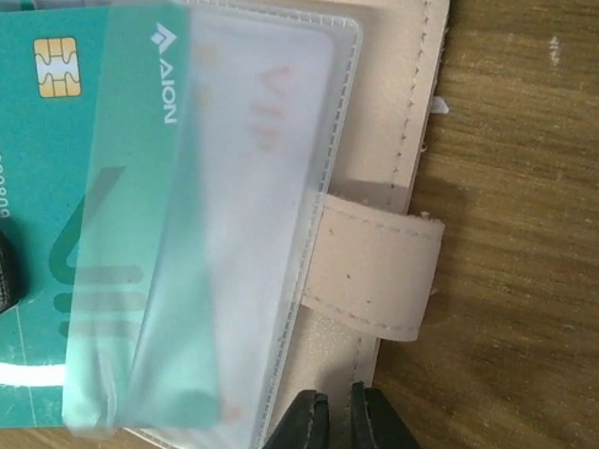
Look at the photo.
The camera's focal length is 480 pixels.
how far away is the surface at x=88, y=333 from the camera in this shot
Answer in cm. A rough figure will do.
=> About 10 cm.
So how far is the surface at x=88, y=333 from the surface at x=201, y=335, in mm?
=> Close to 24 mm.
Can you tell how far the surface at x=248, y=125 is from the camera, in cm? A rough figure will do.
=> 9 cm or so.
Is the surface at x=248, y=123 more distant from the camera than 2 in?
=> yes
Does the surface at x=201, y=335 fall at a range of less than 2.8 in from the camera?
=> no
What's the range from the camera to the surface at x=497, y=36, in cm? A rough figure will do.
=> Its depth is about 8 cm.
